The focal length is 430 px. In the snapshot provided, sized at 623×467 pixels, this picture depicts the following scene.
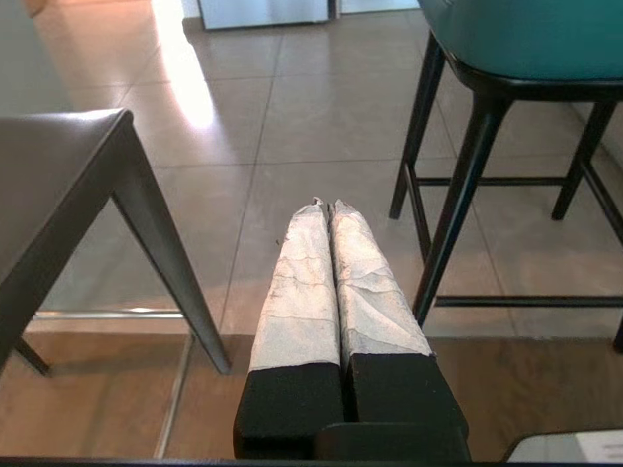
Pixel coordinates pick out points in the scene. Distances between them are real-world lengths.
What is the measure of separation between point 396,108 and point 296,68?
52.2 cm

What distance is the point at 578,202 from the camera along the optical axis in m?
1.141

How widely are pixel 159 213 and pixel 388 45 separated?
1668 mm

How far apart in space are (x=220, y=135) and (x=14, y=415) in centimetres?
100.9

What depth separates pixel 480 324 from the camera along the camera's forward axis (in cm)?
90.3

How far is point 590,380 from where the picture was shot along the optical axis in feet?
2.656

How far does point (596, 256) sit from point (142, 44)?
2.119 meters

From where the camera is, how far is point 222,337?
0.911 metres

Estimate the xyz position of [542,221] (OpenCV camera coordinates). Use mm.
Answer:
(577, -30, 1103)

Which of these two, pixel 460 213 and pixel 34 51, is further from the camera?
pixel 34 51

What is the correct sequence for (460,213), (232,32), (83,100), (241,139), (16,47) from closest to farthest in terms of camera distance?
(460,213)
(16,47)
(241,139)
(83,100)
(232,32)

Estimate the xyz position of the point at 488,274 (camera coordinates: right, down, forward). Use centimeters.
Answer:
(40.0, 9.4, 99.6)

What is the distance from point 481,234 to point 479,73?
639mm

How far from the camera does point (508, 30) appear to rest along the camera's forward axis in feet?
1.471

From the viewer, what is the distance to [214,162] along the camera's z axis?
136.7cm

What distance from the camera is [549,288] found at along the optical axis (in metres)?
0.960

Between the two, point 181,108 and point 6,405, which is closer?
point 6,405

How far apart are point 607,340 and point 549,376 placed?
0.507 ft

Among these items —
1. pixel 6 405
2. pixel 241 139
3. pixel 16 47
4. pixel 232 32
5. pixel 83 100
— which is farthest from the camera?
pixel 232 32

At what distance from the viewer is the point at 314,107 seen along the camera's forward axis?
156.9cm

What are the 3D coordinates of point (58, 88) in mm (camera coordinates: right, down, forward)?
(-707, -405, 1165)

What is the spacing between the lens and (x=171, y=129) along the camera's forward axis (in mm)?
1529
